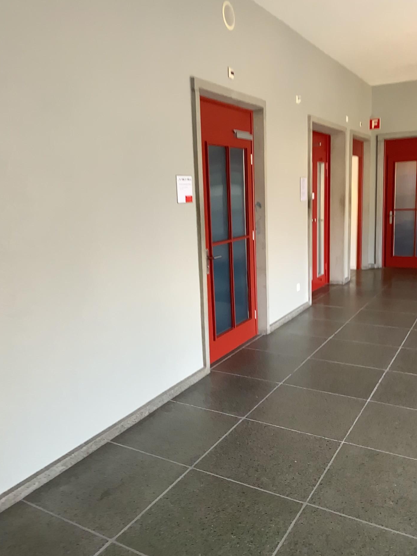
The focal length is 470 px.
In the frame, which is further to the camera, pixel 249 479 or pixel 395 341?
pixel 395 341

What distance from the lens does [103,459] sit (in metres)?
2.86

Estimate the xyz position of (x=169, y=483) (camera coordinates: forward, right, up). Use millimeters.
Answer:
(2591, -210, -1118)

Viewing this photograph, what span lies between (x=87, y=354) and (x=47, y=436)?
0.52 meters

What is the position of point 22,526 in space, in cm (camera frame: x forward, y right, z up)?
(230, -90, -120)

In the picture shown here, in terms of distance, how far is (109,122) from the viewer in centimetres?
300

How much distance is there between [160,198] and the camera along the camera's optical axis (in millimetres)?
3539

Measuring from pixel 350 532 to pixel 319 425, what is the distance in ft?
3.25

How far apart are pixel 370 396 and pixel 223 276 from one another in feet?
5.61

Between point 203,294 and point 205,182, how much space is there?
957mm

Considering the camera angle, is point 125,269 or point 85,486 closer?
point 85,486

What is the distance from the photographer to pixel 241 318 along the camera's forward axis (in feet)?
16.2

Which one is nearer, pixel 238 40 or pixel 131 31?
pixel 131 31

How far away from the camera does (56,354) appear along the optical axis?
2.73 meters

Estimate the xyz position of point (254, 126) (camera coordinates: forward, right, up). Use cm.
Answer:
(484, 47, 155)

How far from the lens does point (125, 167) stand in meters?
3.16

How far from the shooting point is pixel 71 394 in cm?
287

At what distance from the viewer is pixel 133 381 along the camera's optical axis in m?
3.36

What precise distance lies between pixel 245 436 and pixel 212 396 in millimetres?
669

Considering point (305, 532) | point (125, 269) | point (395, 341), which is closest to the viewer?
point (305, 532)

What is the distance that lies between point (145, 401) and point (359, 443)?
1490 mm

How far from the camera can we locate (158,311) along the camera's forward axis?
11.8ft

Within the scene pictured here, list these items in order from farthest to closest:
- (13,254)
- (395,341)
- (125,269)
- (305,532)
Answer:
(395,341) → (125,269) → (13,254) → (305,532)
